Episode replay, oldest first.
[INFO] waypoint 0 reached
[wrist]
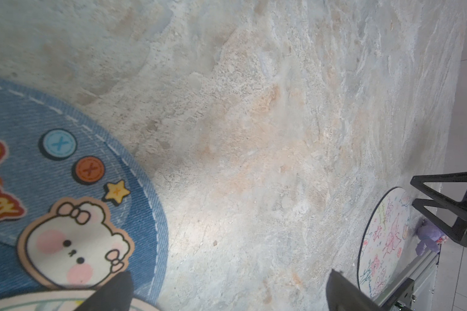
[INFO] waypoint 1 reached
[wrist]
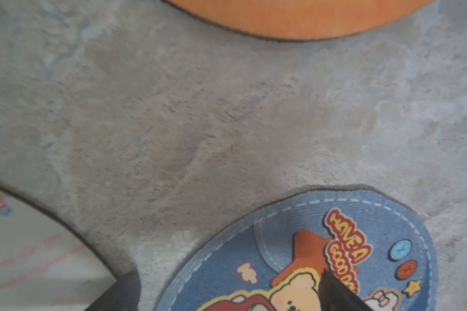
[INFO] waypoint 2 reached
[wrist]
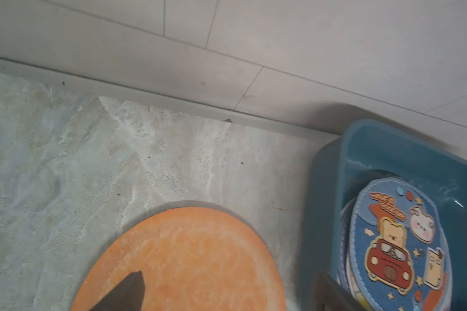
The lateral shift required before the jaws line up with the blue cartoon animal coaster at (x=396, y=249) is 21.5 cm right.
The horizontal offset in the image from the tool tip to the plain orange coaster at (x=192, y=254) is 4.0 cm left.
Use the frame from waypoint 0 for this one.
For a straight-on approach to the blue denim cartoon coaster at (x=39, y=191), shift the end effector 9.2 cm left and 3.0 cm up.
